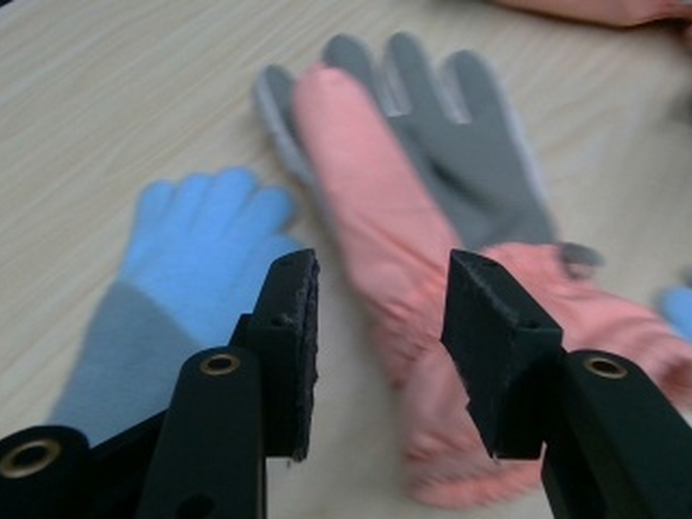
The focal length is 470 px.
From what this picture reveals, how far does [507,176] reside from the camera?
18.6 cm

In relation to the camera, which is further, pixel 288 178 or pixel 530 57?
pixel 530 57

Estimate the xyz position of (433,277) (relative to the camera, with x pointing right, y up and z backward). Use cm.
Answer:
(2.9, -0.6, -15.7)

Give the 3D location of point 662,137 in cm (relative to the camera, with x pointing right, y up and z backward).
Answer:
(16.1, 6.2, -23.9)

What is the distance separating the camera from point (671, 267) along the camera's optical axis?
20.1 centimetres

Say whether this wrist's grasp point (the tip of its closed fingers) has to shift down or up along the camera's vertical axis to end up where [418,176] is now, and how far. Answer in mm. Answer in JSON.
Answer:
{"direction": "up", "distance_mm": 39}

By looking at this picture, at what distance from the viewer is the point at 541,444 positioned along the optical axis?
3.09 inches

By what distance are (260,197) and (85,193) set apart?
0.089 metres

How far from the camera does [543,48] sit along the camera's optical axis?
27.6 centimetres

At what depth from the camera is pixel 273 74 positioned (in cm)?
22.7

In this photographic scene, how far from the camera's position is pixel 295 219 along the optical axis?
21.8 cm

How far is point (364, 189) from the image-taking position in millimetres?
169

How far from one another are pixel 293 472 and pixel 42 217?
0.559 feet

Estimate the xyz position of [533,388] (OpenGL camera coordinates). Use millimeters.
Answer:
(30, -21, -76)

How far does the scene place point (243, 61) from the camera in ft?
0.905

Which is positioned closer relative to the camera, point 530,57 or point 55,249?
point 55,249

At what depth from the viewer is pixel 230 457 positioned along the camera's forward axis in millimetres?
53

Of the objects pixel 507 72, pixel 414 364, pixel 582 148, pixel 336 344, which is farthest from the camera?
pixel 507 72

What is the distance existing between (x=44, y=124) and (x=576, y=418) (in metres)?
0.291

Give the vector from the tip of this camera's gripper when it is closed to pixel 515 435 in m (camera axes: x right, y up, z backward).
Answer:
(0.020, -0.022, 0.035)

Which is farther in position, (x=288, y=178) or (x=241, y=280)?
(x=288, y=178)

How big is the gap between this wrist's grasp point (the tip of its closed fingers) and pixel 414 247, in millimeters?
51

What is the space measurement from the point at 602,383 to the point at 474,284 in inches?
1.15

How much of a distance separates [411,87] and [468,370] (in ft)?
0.545

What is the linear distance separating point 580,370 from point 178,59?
0.284 meters

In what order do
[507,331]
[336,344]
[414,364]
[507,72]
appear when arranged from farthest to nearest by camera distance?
[507,72]
[336,344]
[414,364]
[507,331]

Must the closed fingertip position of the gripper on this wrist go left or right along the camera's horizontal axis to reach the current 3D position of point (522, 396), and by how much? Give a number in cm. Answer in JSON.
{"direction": "right", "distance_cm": 2.0}
